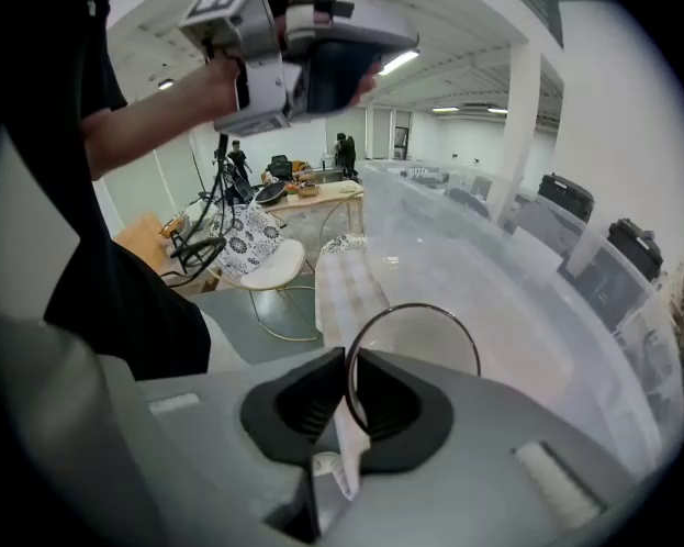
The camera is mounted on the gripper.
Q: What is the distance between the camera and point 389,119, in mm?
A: 4466
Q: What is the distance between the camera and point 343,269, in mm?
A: 497
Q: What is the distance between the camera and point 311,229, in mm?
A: 3003
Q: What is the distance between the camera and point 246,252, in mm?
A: 799
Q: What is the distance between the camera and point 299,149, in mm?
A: 4844
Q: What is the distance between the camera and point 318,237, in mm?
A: 2779
